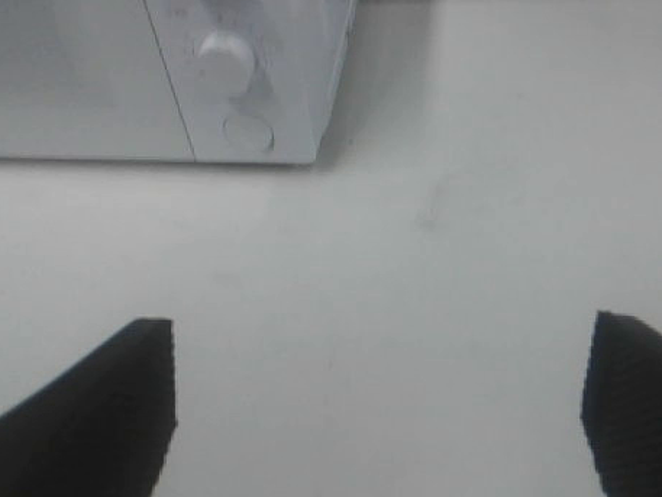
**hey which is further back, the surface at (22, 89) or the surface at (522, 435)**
The surface at (22, 89)

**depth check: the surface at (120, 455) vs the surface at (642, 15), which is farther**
The surface at (642, 15)

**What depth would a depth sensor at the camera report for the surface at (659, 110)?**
56 cm

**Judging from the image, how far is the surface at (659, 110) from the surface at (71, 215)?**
46 cm

